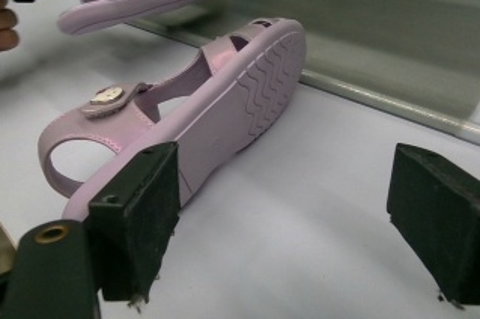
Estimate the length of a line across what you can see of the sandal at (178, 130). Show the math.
Actual size ≈ 15.9 cm
Endpoints: (55, 187), (299, 76)
Size in pixels = √((299 - 55)² + (187 - 76)²) = 268 px
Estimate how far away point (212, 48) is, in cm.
17.5
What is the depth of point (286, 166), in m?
0.197
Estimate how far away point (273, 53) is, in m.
0.177
